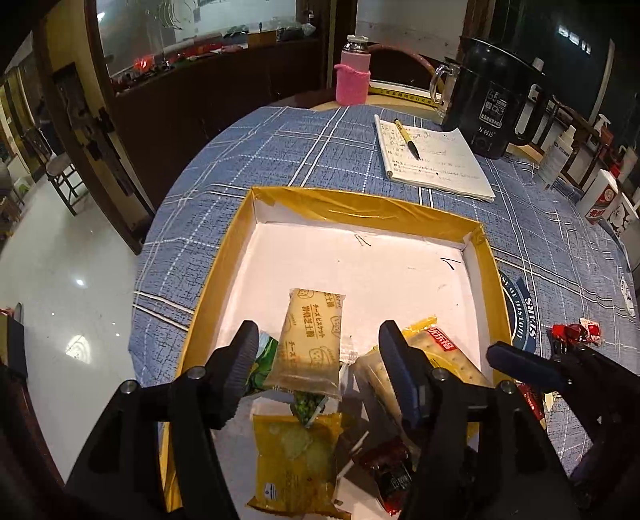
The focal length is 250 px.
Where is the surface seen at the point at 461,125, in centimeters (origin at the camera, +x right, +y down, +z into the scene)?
(27.7, -26.6, 35.9)

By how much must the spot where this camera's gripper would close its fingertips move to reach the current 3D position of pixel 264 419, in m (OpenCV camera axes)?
(-0.034, 0.066, 0.004)

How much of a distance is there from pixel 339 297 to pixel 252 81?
1.296 m

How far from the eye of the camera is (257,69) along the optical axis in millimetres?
943

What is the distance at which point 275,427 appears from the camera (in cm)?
12.8

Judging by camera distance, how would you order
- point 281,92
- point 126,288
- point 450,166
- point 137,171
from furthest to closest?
1. point 281,92
2. point 126,288
3. point 137,171
4. point 450,166

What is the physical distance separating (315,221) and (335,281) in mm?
64

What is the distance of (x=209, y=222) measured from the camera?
0.241 meters

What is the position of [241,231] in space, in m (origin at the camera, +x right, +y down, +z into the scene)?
(-0.065, -0.027, 0.203)

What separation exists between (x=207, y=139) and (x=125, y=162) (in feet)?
1.437

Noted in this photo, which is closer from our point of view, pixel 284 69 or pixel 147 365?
pixel 147 365

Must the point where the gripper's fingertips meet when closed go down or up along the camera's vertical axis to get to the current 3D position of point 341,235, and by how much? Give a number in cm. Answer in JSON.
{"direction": "up", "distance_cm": 6.1}

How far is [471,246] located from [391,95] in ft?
1.960

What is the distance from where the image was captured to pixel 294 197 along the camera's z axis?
0.707ft

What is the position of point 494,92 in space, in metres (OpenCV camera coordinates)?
(0.310, -0.301, 0.265)

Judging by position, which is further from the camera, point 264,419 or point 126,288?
point 126,288

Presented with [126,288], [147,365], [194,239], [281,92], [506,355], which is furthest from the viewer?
[281,92]

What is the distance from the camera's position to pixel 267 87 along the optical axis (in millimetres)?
1068

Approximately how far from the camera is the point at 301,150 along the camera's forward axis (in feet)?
1.056

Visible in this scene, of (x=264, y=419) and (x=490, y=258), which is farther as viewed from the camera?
(x=490, y=258)

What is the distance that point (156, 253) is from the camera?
0.244 metres

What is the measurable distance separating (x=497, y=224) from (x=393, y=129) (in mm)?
239

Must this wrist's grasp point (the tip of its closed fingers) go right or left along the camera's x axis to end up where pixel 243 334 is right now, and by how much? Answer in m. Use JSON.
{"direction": "left", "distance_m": 0.033}

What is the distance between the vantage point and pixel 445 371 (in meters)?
0.074

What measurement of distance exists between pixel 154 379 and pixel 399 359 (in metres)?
0.192

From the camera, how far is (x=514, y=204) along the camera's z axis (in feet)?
0.973

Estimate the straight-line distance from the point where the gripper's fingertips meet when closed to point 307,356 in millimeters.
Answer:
22
